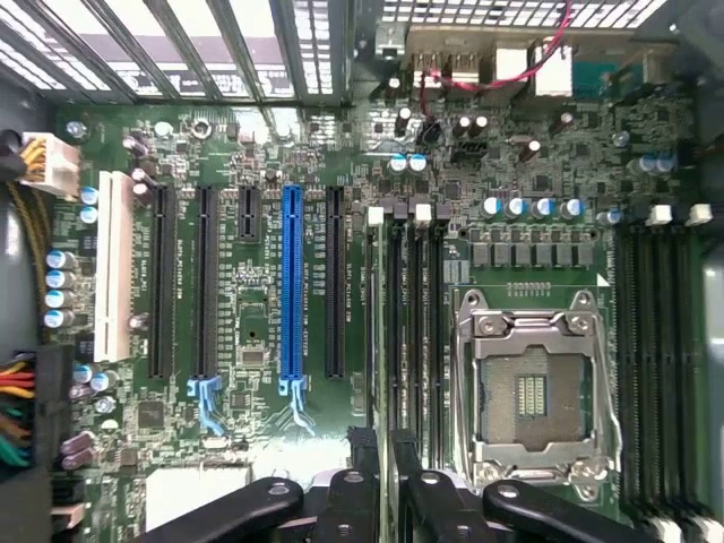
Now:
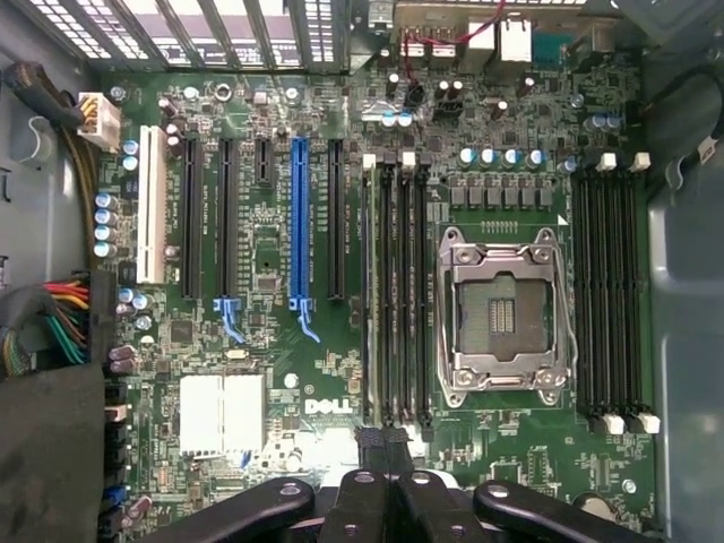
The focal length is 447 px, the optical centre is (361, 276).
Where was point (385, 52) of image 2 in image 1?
[394, 82]
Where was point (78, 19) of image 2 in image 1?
[17, 48]
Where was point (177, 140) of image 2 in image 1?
[144, 188]
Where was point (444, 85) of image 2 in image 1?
[464, 121]
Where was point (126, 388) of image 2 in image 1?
[83, 484]
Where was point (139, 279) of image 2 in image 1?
[97, 358]
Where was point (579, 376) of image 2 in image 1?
[623, 468]
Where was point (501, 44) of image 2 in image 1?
[535, 75]
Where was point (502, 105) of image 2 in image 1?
[534, 146]
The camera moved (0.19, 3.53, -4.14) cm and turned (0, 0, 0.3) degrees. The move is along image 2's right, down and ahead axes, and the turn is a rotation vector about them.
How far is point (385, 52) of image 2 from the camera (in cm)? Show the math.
In image 1: (394, 82)
Lens distortion: small
With the camera's turn undone = (394, 82) rotated by (0, 0, -0.3) degrees = (393, 82)
Shift in y = 82 - 52 = 30 px
Pixels from centre = 82 - 276 = -194 px
Depth = (focal length * move down - pixels from centre * move ahead) / shift = (447 * 3.53 - (-194) * (-4.14)) / 30 = (1577.91 - 803.16) / 30 = 774.75 / 30 = 25.8 cm
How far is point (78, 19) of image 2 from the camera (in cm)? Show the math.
In image 1: (17, 48)
Lens distortion: small
With the camera's turn undone = (17, 48) rotated by (0, 0, -0.3) degrees = (16, 50)
Shift in x = 16 - 78 = -62 px
Pixels from centre = 16 - 361 = -345 px
Depth = (focal length * move right - pixels from centre * move ahead) / shift = (447 * 0.19 - (-345) * (-4.14)) / (-62) = (84.93 - 1428.3) / (-62) = -1343.37 / (-62) = 21.7 cm
